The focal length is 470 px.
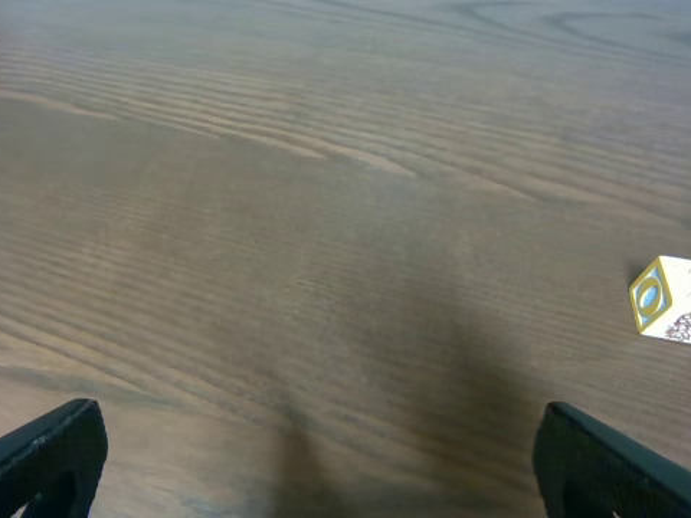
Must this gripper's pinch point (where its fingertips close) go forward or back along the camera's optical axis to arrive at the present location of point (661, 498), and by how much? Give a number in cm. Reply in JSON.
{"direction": "back", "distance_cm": 3.0}

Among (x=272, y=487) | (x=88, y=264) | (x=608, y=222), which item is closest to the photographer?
(x=272, y=487)

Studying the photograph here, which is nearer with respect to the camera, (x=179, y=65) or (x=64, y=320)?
(x=64, y=320)

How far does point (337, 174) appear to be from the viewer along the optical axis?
30.6 centimetres

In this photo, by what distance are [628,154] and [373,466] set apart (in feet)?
0.901

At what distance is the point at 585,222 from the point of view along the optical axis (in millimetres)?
289

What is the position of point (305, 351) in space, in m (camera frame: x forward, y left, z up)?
(0.228, 0.020, -0.045)

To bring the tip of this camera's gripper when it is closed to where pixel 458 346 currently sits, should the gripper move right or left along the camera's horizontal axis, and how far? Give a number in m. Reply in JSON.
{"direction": "right", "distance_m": 0.062}

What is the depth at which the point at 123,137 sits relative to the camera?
12.67 inches

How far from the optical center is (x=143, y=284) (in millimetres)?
248

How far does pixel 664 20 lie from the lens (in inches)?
17.82

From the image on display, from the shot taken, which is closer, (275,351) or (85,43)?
(275,351)

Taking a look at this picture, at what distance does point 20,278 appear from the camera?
246mm

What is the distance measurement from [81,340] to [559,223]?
27.4 centimetres

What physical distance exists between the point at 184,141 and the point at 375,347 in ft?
0.655

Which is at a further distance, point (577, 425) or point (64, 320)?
point (64, 320)

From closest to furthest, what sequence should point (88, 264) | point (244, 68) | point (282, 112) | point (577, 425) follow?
1. point (577, 425)
2. point (88, 264)
3. point (282, 112)
4. point (244, 68)

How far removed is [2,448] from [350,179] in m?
0.257

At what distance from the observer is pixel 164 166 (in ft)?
1.003

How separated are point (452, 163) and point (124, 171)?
21.8 cm

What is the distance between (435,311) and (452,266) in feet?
0.104

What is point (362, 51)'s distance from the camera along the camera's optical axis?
1.322ft

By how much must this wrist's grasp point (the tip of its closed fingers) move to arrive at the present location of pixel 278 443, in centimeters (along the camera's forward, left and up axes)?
(10.6, 2.2, -4.6)

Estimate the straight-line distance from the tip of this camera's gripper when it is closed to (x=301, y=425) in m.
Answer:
0.119

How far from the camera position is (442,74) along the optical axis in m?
0.384

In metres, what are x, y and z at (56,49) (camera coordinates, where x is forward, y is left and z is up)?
(0.392, 0.254, 0.184)

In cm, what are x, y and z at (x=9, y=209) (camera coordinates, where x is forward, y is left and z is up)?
(27.6, 20.9, 3.1)
